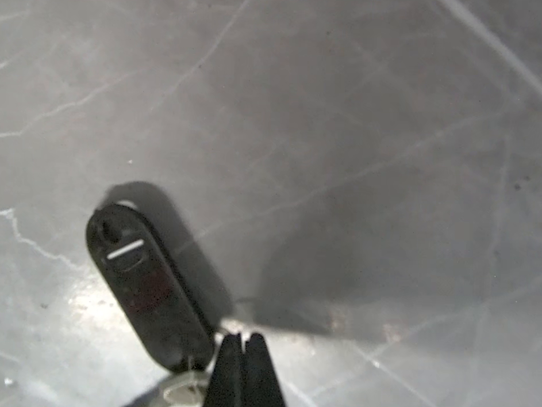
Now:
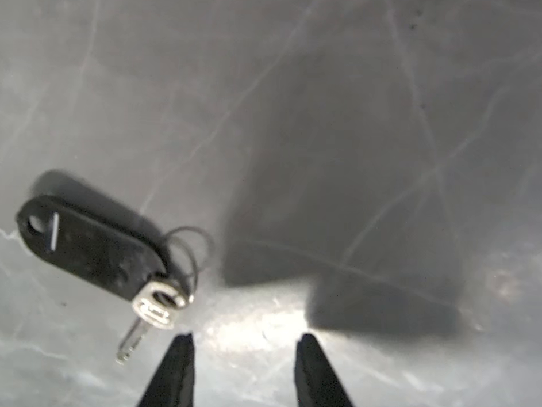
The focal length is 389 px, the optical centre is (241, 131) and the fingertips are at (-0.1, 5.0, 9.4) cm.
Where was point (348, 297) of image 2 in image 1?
[362, 385]
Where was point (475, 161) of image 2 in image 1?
[515, 310]
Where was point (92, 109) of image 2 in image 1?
[175, 121]
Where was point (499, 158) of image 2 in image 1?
[533, 314]
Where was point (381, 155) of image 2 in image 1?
[445, 278]
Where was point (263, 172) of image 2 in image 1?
[335, 254]
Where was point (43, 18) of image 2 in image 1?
[158, 3]
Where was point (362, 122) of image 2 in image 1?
[442, 246]
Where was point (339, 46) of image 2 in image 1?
[451, 175]
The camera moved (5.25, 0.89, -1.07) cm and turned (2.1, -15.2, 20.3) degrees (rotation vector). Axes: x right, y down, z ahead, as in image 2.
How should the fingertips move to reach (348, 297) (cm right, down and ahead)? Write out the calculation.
Match in image 1: (362, 385)
Lens distortion: small
Corrected for the turn = (362, 385) rotated by (-2.1, 15.2, -20.3) degrees = (598, 361)
Shift in x = 598 - 348 = 250 px
Pixels from centre = 598 - 241 = 357 px
Depth = (focal length * move right - pixels from centre * move ahead) / shift = (389 * 5.25 - 357 * (-1.07)) / 250 = (2042.25 - (-381.99)) / 250 = 2424.24 / 250 = 9.7 cm
Right of the camera ≈ 2.6 cm
Down from the camera ≈ 3.9 cm
Offset = (right, down, depth) - fingertips = (2.6, 3.9, 9.7) - (-0.1, 5.0, 9.4) = (2.7, -1.1, 0.3) cm
If I closed now, would that point be between the fingertips? maybe
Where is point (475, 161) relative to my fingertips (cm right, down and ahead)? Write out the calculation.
Match in image 1: (515, 310)
Lens distortion: small
Corrected for the turn = (515, 310) rotated by (-2.1, 15.2, -20.3) degrees = (788, 222)
Shift in x = 788 - 475 = 313 px
Pixels from centre = 788 - 241 = 547 px
Depth = (focal length * move right - pixels from centre * move ahead) / shift = (389 * 5.25 - 547 * (-1.07)) / 313 = (2042.25 - (-585.29)) / 313 = 2627.54 / 313 = 8.4 cm
Right of the camera = (x - centre x) * depth / focal length = (475 - 241) * 8.4 / 389 = 5.1 cm
Down from the camera = (y - centre y) * depth / focal length = (161 - 131) * 8.4 / 389 = 0.6 cm
Offset = (right, down, depth) - fingertips = (5.1, 0.6, 8.4) - (-0.1, 5.0, 9.4) = (5.2, -4.4, -1.0) cm
If I closed now, would that point be between the fingertips? no
